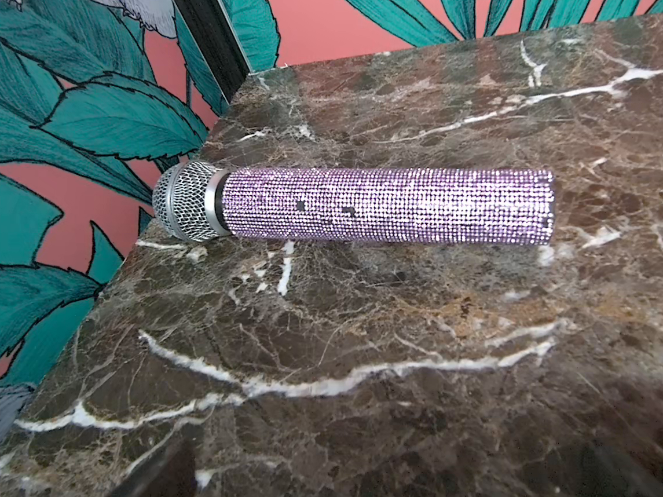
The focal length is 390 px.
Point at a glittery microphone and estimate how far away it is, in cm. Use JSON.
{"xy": [492, 207], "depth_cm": 18.9}
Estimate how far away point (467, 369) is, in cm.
17.0
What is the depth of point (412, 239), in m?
0.208
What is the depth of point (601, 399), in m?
0.151
